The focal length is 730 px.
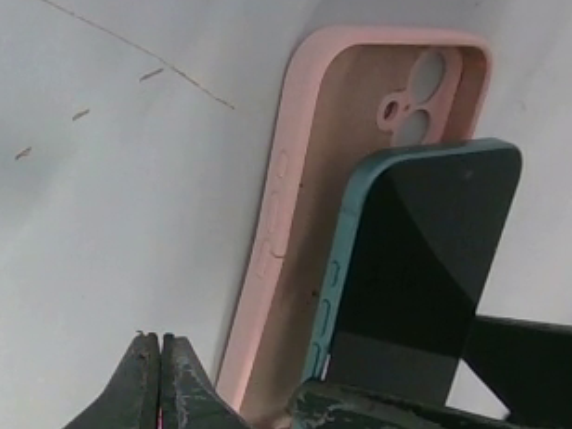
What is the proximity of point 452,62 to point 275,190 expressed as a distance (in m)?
0.073

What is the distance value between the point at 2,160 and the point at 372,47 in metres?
0.108

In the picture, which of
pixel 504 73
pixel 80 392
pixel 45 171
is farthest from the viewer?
pixel 504 73

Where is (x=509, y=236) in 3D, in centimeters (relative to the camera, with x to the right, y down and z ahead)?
(9.3, 1.0, 32.3)

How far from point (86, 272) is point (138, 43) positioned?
0.191 feet

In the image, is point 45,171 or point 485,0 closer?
point 45,171

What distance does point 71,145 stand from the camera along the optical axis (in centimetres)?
16.1

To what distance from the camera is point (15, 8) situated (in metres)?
0.139

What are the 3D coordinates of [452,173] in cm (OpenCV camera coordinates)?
(4.7, -1.1, 22.2)

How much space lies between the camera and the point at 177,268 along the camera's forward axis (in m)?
0.201

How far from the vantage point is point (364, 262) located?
21.1cm

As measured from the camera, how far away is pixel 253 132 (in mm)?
197

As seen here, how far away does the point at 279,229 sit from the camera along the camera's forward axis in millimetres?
206

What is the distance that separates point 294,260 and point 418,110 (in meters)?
0.061

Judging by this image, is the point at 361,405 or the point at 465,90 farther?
the point at 465,90

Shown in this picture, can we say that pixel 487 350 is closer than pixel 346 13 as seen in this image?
No

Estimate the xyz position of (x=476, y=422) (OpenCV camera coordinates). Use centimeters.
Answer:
(4.4, 4.9, 17.6)

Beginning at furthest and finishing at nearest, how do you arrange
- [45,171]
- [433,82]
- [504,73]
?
[504,73] > [433,82] > [45,171]

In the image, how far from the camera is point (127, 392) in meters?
0.108

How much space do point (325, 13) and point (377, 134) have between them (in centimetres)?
4.7

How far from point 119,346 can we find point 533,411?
13.8 cm

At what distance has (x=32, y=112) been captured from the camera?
5.94 inches

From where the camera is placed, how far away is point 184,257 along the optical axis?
0.659ft
